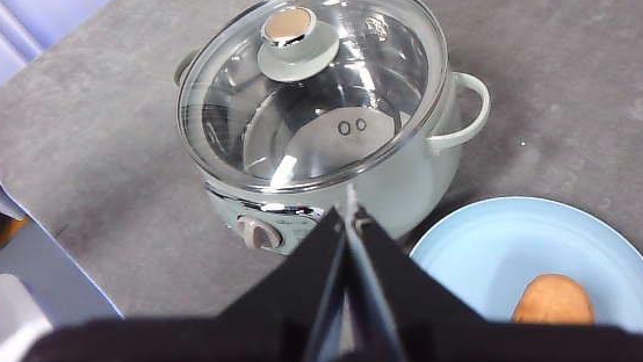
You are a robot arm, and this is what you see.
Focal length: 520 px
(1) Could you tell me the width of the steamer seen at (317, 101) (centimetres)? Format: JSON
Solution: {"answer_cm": 23.4}
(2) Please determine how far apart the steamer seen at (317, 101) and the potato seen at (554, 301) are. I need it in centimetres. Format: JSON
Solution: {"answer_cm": 29.7}
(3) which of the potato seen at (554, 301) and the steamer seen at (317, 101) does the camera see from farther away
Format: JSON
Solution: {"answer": "steamer"}
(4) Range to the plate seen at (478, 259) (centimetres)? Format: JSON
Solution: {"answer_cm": 44.6}
